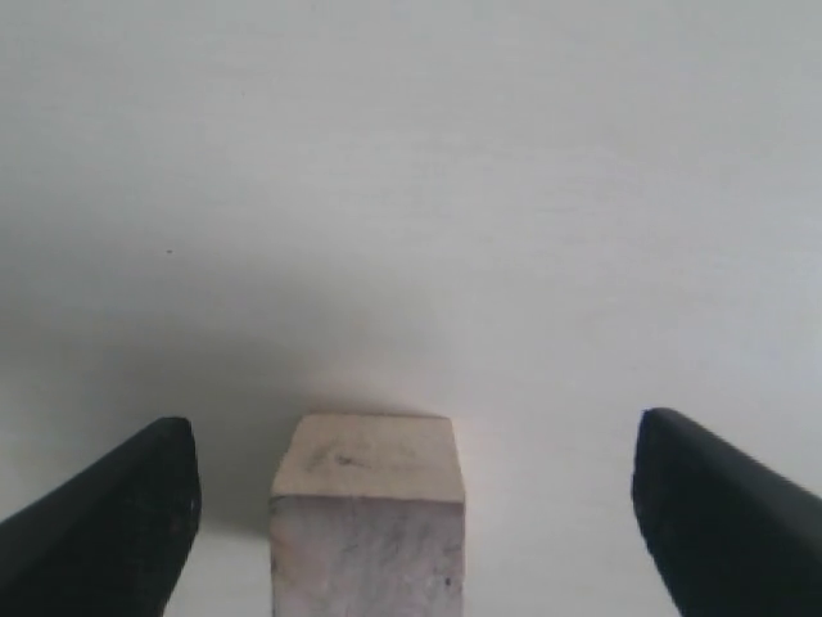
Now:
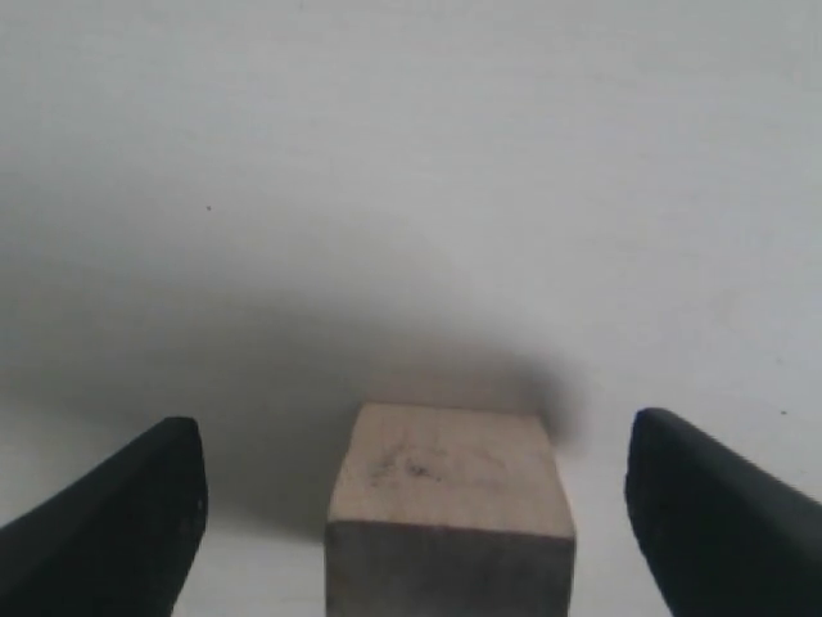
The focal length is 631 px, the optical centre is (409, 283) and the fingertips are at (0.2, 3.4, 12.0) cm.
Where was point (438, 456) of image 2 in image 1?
[362, 450]
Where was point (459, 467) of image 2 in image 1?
[378, 457]
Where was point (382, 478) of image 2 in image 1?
[315, 466]
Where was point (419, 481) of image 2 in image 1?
[345, 468]
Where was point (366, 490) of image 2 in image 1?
[302, 474]
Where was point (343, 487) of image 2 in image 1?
[283, 473]
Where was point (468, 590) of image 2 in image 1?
[382, 549]
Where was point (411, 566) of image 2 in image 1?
[337, 530]
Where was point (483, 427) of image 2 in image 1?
[401, 428]
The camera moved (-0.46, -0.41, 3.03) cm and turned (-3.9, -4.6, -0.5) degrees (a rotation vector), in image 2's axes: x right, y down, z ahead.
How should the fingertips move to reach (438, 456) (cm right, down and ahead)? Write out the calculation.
Match in image 1: (362, 450)
Lens distortion: small
Without the rotation = (362, 450) rotated by (3.9, 4.6, 0.5) degrees = (412, 404)
Shift in y = 404 - 456 = -52 px
Pixels from centre = 404 - 283 = 121 px
Depth = (focal length * move down - pixels from centre * move ahead) / shift = (631 * (-0.41) - 121 * 3.03) / (-52) = (-258.71 - 366.63) / (-52) = -625.34 / (-52) = 12.0 cm
Right of the camera = (x - centre x) * depth / focal length = (438 - 409) * 12.0 / 631 = 0.6 cm
Down from the camera = (y - centre y) * depth / focal length = (456 - 283) * 12.0 / 631 = 3.3 cm
From the fingertips = (right, down, depth) - fingertips = (0.6, 3.3, 12.0) - (0.2, 3.4, 12.0) = (0.4, -0.1, 0.0) cm
Between the fingers? yes
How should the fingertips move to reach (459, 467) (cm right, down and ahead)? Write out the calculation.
Match in image 1: (378, 457)
Lens distortion: small
Without the rotation = (378, 457) rotated by (3.9, 4.6, 0.5) degrees = (427, 411)
Shift in y = 411 - 467 = -56 px
Pixels from centre = 411 - 283 = 128 px
Depth = (focal length * move down - pixels from centre * move ahead) / shift = (631 * (-0.41) - 128 * 3.03) / (-56) = (-258.71 - 387.84) / (-56) = -646.55 / (-56) = 11.5 cm
Right of the camera = (x - centre x) * depth / focal length = (459 - 409) * 11.5 / 631 = 0.9 cm
Down from the camera = (y - centre y) * depth / focal length = (467 - 283) * 11.5 / 631 = 3.4 cm
From the fingertips = (right, down, depth) - fingertips = (0.9, 3.4, 11.5) - (0.2, 3.4, 12.0) = (0.7, 0.0, -0.5) cm
Between the fingers? yes
